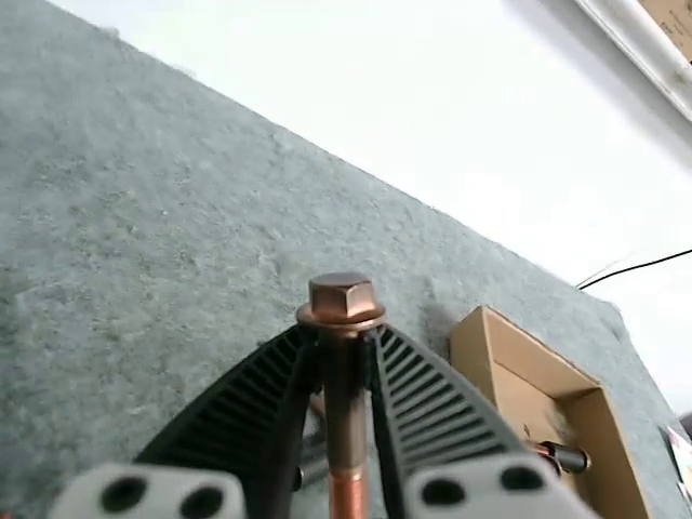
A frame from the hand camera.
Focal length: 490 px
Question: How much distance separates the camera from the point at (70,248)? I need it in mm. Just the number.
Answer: 260

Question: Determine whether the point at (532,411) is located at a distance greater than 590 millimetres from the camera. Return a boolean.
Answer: false

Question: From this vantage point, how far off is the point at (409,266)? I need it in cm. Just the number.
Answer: 48.4

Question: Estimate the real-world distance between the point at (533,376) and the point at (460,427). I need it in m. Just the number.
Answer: 0.397

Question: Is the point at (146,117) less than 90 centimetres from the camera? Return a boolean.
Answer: true

